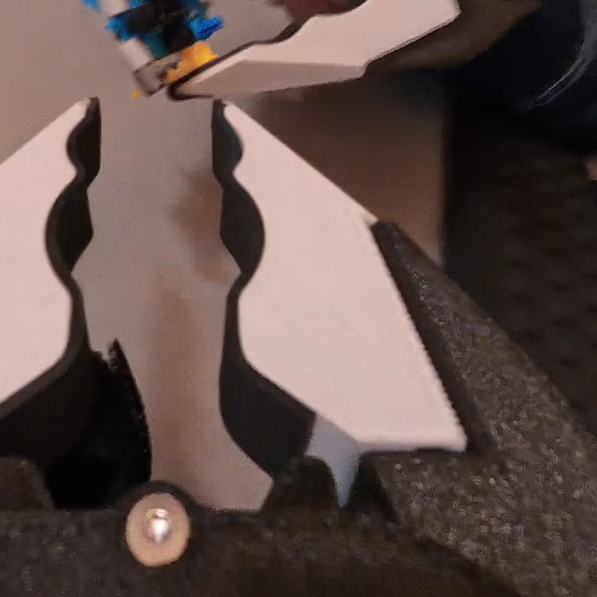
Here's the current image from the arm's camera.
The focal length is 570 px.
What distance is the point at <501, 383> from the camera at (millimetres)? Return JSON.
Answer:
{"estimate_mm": 81}
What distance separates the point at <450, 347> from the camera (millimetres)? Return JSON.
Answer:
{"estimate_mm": 83}
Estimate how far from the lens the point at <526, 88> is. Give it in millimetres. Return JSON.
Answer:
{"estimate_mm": 348}
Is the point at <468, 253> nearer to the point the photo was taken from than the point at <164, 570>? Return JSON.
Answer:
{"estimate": false}
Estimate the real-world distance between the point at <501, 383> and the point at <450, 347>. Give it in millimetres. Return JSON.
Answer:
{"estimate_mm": 7}
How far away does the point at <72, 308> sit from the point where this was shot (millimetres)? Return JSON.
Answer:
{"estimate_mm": 75}
